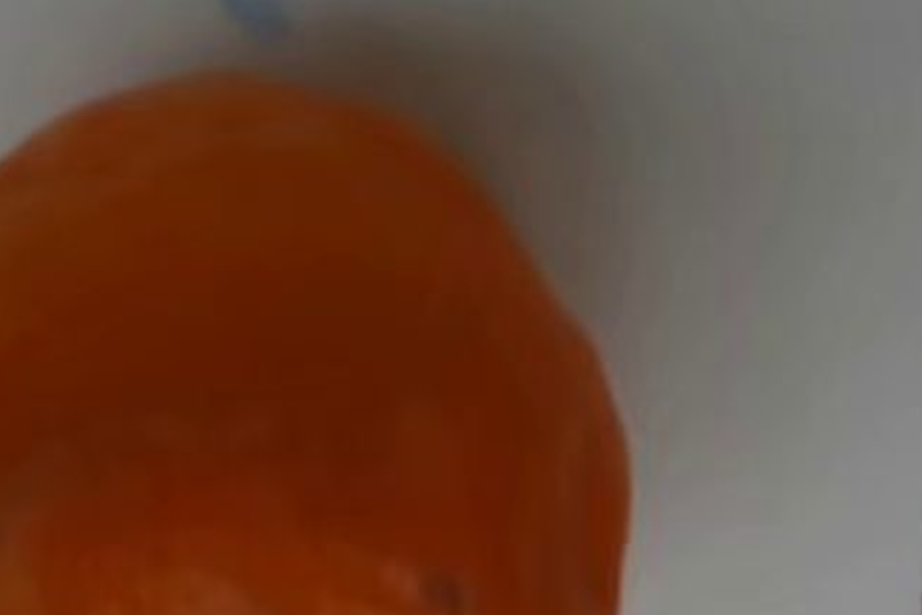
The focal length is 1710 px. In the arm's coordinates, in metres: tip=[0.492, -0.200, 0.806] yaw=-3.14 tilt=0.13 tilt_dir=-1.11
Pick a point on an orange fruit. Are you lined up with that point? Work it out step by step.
Orange fruit: pixel (229, 417)
Going straight down, the gripper lands at: (285, 440)
Offset right in the image ≈ -0.005 m
Offset up in the image ≈ 0.002 m
Image right, in the arm's axes = (cos(yaw), sin(yaw)) = (cos(-3.14), sin(-3.14)) = (-1.000, -0.002)
Image up, in the arm's axes = (-sin(yaw), cos(yaw)) = (0.002, -1.000)
Move = offset right × image right + offset up × image up = -0.005 × (-1.000, -0.002) + 0.002 × (0.002, -1.000) = (0.005, -0.002) m
Goal = tip + move = (0.492, -0.200) + (0.005, -0.002) = (0.497, -0.202) m
Distance to move = √(0.005² + (-0.002)²) = 0.005 m
Lined up (within 0.02 m)? 0.005 < 0.02, so yes
